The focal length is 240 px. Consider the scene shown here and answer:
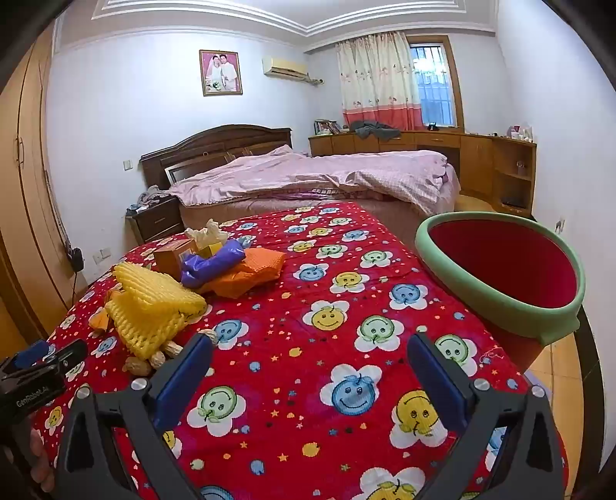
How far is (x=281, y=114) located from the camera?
2.843 m

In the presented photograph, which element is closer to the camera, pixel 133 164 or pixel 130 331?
pixel 130 331

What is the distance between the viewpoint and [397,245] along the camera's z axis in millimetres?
277

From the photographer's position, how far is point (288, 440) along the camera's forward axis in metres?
0.104

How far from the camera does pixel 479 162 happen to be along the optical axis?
2.046 meters

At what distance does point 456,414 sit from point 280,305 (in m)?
0.177

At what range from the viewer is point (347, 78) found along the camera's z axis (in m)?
2.777

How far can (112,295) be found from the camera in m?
0.170

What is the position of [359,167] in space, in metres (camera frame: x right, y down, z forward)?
(0.306, -0.619, 1.344)

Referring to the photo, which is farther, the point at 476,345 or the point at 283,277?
the point at 283,277

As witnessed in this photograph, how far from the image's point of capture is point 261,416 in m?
0.119

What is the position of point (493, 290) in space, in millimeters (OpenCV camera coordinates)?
(152, 19, 151)

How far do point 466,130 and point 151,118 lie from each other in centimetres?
373.5

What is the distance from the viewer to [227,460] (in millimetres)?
92

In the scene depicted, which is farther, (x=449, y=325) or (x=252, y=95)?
(x=252, y=95)

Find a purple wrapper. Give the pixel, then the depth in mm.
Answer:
[214,264], 230 mm

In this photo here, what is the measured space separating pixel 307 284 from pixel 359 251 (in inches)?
3.32
